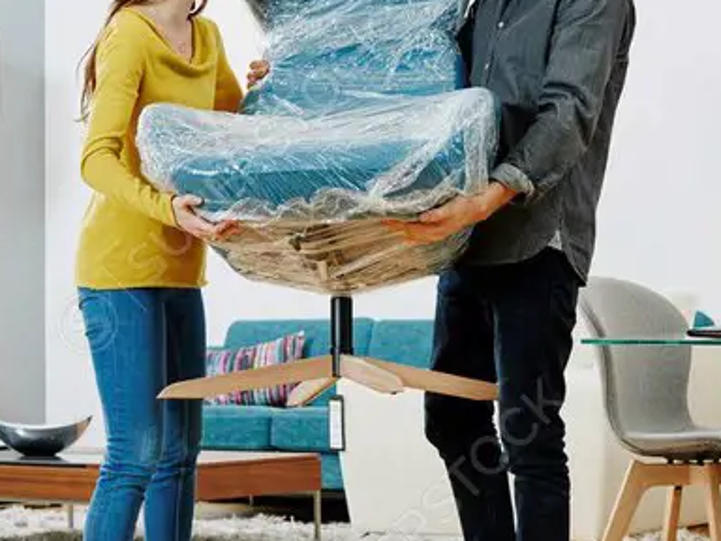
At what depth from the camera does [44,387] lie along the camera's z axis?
10.8 m

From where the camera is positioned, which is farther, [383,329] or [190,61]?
[383,329]

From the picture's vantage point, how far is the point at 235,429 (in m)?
8.79

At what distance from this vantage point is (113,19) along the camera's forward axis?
4.16 metres

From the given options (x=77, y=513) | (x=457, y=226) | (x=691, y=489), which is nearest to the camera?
(x=457, y=226)

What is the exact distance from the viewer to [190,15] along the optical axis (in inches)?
167

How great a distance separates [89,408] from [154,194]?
6827 millimetres

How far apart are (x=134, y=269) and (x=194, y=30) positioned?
1.68 feet

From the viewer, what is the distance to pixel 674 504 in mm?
5434

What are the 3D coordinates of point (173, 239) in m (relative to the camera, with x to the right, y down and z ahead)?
(-0.35, -0.06, 4.07)

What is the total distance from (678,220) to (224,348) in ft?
6.87

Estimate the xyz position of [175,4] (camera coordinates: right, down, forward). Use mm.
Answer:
(-355, -510, 4173)

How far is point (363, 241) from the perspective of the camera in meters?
3.64

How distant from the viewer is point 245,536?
7636 millimetres

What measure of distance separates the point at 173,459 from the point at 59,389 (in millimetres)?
6612

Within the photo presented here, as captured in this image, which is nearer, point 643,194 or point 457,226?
point 457,226

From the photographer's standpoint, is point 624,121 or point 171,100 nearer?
point 171,100

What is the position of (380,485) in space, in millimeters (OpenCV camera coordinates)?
(65, 708, 7179)

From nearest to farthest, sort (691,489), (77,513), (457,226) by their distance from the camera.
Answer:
(457,226), (691,489), (77,513)

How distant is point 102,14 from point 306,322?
210 cm

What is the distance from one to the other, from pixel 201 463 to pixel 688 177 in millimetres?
2736

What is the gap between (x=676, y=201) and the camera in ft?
29.0

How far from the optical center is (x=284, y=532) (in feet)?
25.5
